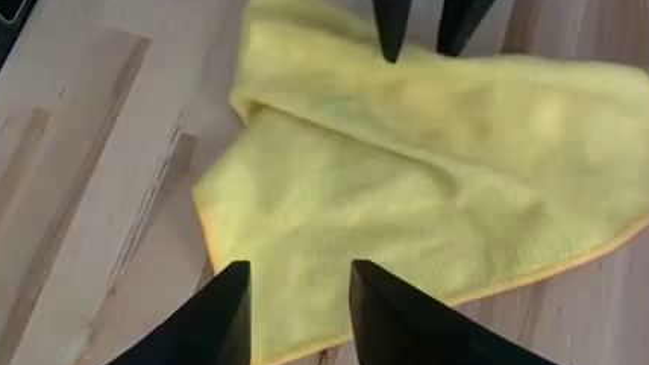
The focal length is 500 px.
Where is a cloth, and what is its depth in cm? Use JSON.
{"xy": [473, 171], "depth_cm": 26.9}
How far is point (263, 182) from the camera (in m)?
0.286
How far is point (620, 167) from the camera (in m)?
0.268
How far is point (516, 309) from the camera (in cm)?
27.1
